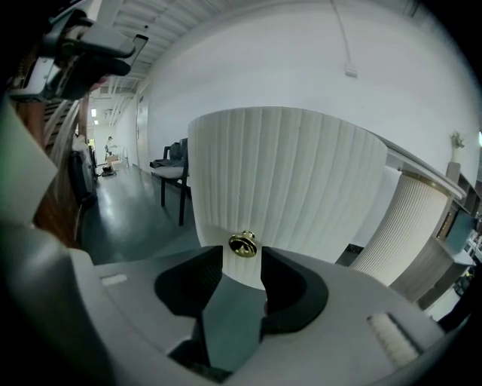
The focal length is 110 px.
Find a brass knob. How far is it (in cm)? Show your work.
Pixel: (242, 245)
Opposite edges: (230, 247), (255, 242)
Apparent size = √((255 - 230)² + (247 - 242)²) = 25 px
Actual size ≈ 2.3 cm
Distance = focal length × actual size / apparent size = 110 × 2.3 / 25 = 10.1 cm
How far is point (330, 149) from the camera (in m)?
0.067
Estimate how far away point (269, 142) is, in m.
0.073
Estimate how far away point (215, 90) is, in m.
0.835
